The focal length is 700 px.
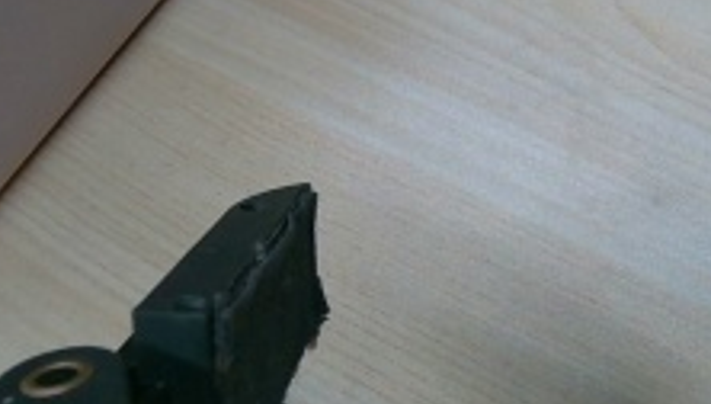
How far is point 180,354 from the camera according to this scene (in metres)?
0.072

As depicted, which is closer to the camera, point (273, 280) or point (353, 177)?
point (273, 280)

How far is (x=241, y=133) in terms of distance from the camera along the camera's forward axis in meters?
0.164

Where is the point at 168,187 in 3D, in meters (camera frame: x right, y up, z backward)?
(-0.040, 0.003, -0.163)

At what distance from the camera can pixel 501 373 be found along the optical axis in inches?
5.16

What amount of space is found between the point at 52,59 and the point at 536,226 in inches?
4.32

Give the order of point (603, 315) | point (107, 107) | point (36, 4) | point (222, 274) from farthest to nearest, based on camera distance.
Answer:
1. point (107, 107)
2. point (36, 4)
3. point (603, 315)
4. point (222, 274)

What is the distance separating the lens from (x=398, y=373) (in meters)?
0.136

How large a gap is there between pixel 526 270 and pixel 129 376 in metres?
0.086

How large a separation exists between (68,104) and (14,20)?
0.026 meters

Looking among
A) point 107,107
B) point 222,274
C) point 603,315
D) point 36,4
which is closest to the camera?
point 222,274

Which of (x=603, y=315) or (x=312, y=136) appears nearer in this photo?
(x=603, y=315)

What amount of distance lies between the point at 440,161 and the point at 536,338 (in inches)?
1.68

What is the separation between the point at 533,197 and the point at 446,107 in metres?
0.029

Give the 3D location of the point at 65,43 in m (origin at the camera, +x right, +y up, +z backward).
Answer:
(-0.062, 0.035, -0.162)

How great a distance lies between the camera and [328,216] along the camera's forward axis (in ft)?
0.497

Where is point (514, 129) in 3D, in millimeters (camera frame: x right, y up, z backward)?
(35, 16, -148)

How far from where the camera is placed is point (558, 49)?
0.153 m

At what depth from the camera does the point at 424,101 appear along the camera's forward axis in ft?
0.512

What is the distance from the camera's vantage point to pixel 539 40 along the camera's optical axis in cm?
15.5

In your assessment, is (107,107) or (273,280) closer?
(273,280)

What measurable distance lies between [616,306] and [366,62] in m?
0.079

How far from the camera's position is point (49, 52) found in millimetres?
160
